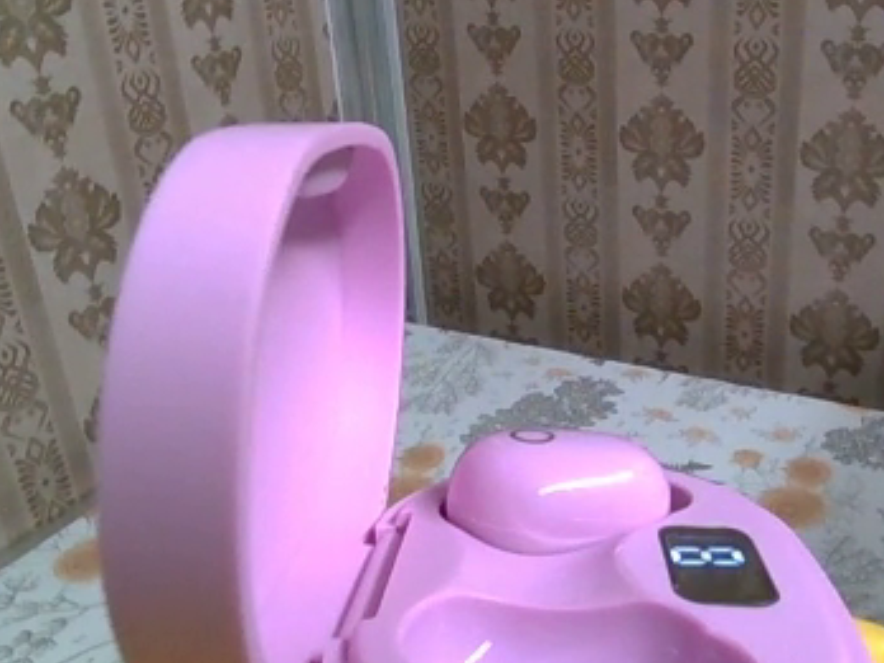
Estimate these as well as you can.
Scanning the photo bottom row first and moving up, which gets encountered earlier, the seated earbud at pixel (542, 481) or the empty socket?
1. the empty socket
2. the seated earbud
1.
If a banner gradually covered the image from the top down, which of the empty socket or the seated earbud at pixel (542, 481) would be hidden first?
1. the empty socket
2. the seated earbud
2.
